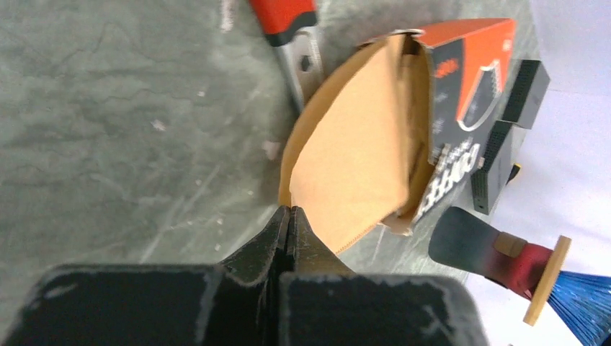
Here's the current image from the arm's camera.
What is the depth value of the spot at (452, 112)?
20.1 cm.

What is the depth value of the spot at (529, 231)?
77.4 cm.

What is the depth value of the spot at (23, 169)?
10.2 cm.

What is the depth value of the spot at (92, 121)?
11.1 cm.

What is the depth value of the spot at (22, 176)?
10.2 cm.

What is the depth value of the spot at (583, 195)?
71.3 cm.

